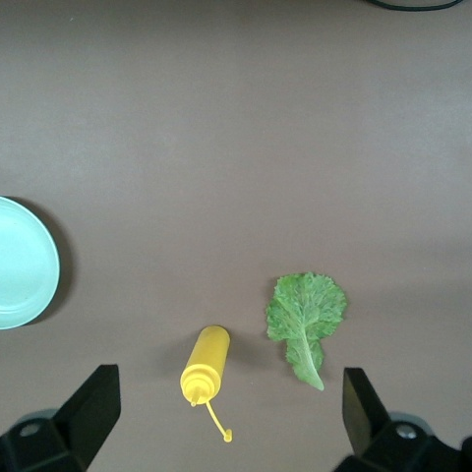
For the fingertips to be even with the yellow squeeze bottle, the arm must advance 25.5 centimeters.
Pointing the fingers straight at the yellow squeeze bottle calls for a shift of 5.3 centimeters to the left and 13.0 centimeters down.
In the pointing direction, the distance still to close between the jaws and the lettuce leaf is 37.9 centimeters.
The lateral shift required before the jaws line up with the lettuce leaf is 8.3 centimeters to the right.
